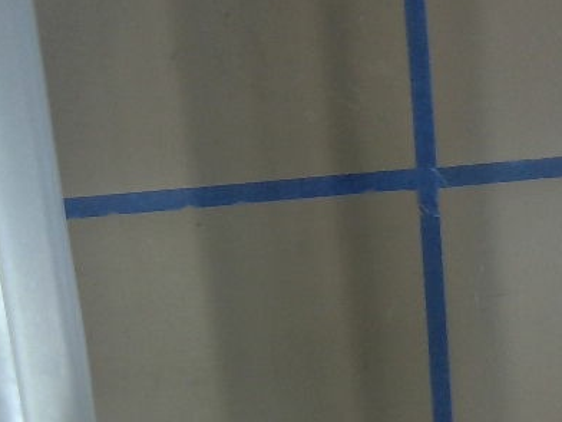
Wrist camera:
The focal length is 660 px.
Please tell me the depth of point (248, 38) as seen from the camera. approx. 30.9 cm
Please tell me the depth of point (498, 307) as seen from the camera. approx. 32.2 cm
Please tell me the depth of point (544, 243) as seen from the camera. approx. 31.7 cm
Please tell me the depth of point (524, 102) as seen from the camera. approx. 30.8 cm
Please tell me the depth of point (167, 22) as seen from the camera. approx. 31.0 cm
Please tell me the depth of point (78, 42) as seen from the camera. approx. 31.2 cm
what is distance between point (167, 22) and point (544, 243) approx. 20.8 cm
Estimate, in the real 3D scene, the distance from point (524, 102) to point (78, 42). approx. 21.0 cm
